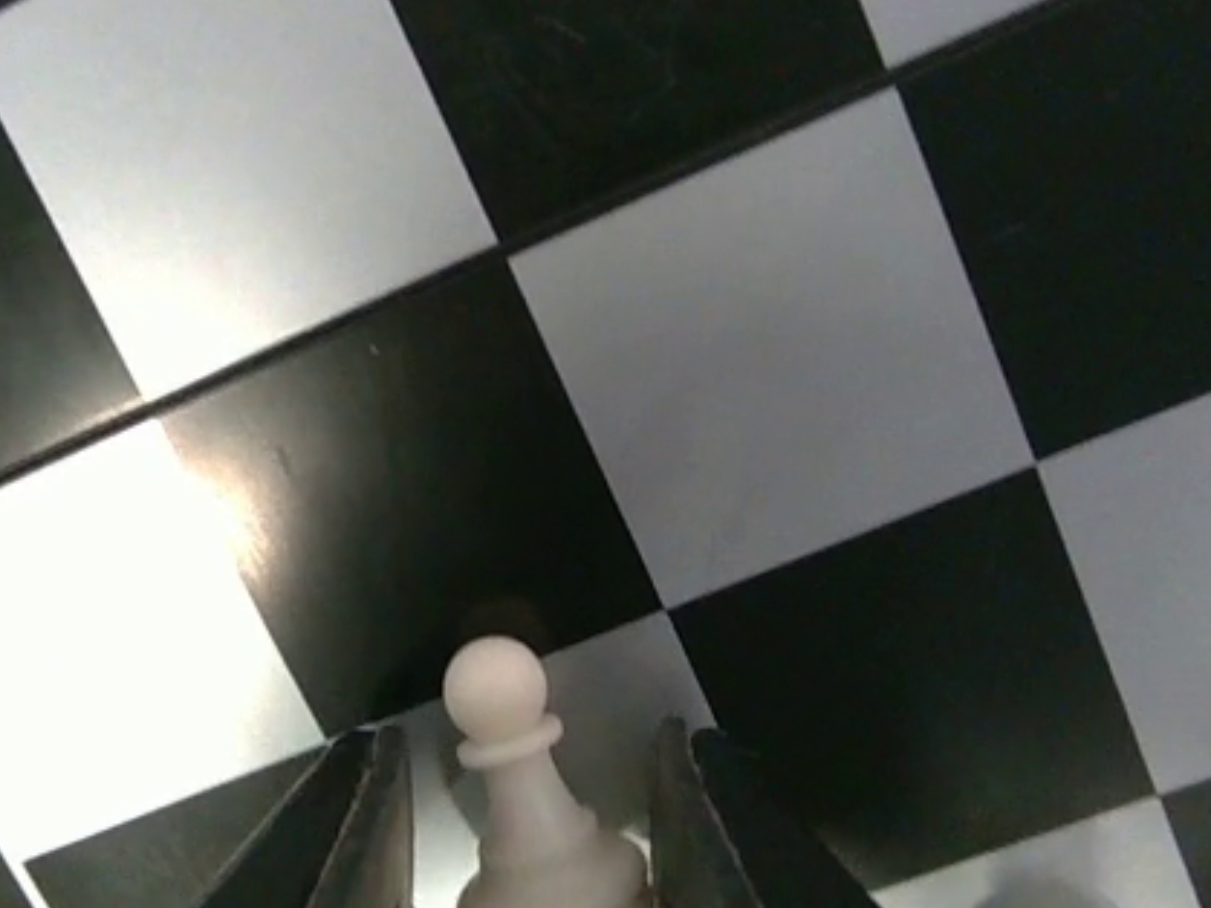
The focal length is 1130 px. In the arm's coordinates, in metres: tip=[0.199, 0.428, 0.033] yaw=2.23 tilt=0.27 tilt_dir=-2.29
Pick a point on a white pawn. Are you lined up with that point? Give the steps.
White pawn: pixel (556, 897)
Spot straight below the gripper: (527, 797)
Gap right in the image ≈ 0.003 m
Gap up in the image ≈ -0.002 m
Image right, in the arm's axes = (cos(yaw), sin(yaw)) = (cos(2.23), sin(2.23)) = (-0.612, 0.790)
Image up, in the arm's axes = (-sin(yaw), cos(yaw)) = (-0.790, -0.612)
Move = gap right × image right + gap up × image up = 0.003 × (-0.612, 0.790) + (-0.002) × (-0.790, -0.612) = (0.000, 0.004) m
Target = tip + move = (0.199, 0.428) + (0.000, 0.004) = (0.199, 0.432) m
Distance to move = √(0.000² + 0.004²) = 0.004 m
Lined up (within 0.02 m)? 0.004 < 0.02, so yes
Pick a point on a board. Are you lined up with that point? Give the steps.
Board: pixel (761, 203)
Spot straight below the gripper: (527, 797)
Gap right in the image ≈ 0.018 m
Gap up in the image ≈ 0.049 m
Image right, in the arm's axes = (cos(yaw), sin(yaw)) = (cos(2.23), sin(2.23)) = (-0.612, 0.790)
Image up, in the arm's axes = (-sin(yaw), cos(yaw)) = (-0.790, -0.612)
Move = gap right × image right + gap up × image up = 0.018 × (-0.612, 0.790) + 0.049 × (-0.790, -0.612) = (-0.050, -0.016) m
Target = tip + move = (0.199, 0.428) + (-0.050, -0.016) = (0.149, 0.412) m
Distance to move = √((-0.050)² + (-0.016)²) = 0.052 m
Lined up (within 0.02 m)? 0.052 ≥ 0.02, so no
